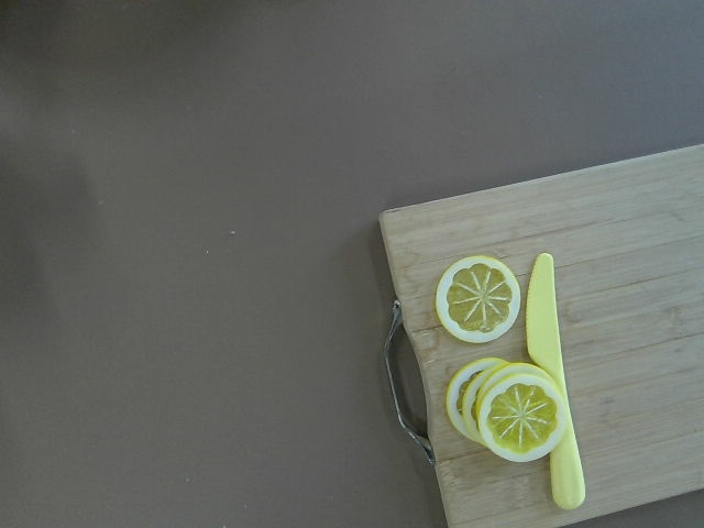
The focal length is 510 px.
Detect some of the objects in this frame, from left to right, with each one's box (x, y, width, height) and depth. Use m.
1. wooden cutting board: [381, 146, 323, 382], 0.352 m
2. yellow lemon slice: [436, 255, 84, 88], 0.340 m
3. yellow lemon slice: [446, 358, 60, 83], 0.338 m
4. yellow lemon slice: [461, 360, 46, 83], 0.333 m
5. yellow lemon slice: [475, 362, 78, 46], 0.331 m
6. yellow lemon slice: [477, 373, 91, 89], 0.329 m
7. yellow plastic knife: [526, 253, 59, 256], 0.338 m

